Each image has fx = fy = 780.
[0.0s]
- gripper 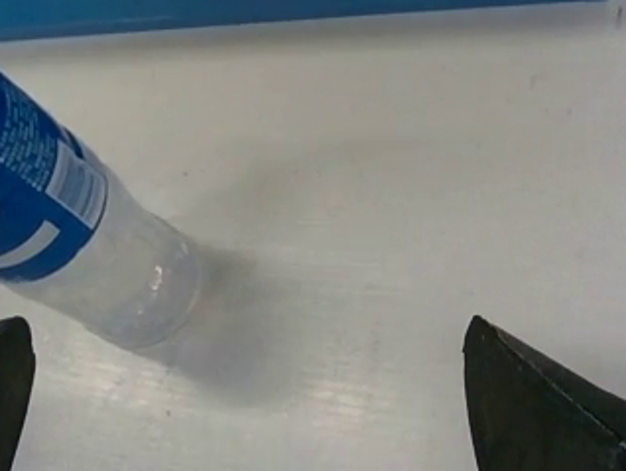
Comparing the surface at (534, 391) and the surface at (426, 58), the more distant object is the surface at (426, 58).
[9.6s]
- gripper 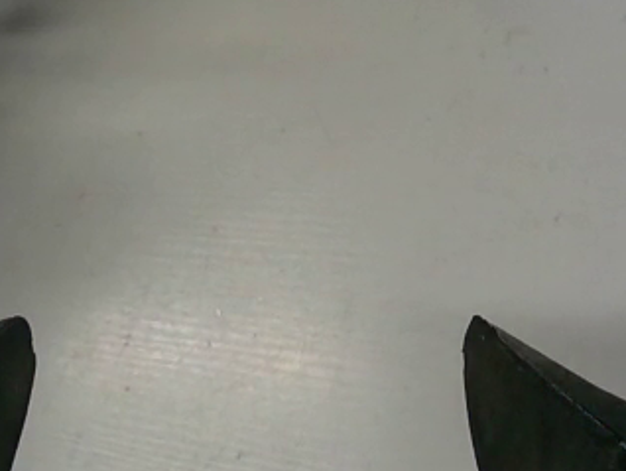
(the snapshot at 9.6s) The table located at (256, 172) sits 35.8 centimetres from the camera.
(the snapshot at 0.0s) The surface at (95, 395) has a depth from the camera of 37.2 centimetres.
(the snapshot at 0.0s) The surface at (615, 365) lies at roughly 31.5 centimetres from the camera.
